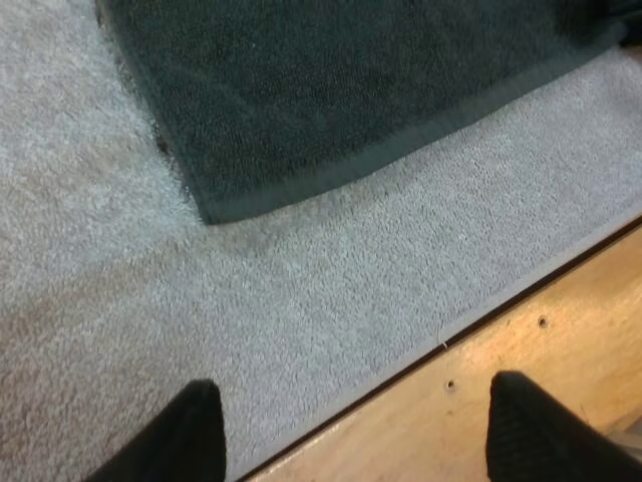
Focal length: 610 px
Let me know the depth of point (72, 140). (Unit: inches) 10.1 in
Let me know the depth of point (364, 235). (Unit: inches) 12.1 in
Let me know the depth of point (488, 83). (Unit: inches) 13.4 in
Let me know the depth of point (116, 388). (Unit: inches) 10.1 in
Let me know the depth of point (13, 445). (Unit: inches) 9.4 in
